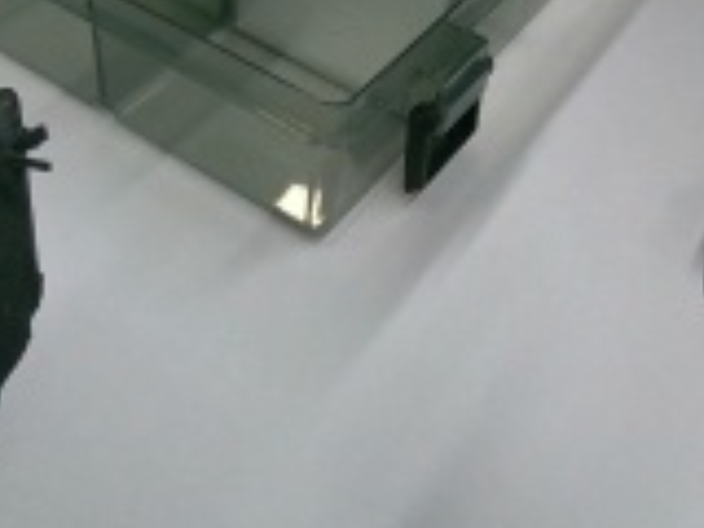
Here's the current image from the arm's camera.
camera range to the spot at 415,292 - 21 cm.
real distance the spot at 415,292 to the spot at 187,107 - 6 cm.
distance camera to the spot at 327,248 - 21 cm.
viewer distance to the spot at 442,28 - 20 cm.
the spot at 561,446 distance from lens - 19 cm.
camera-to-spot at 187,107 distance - 21 cm.
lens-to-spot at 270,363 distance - 19 cm.
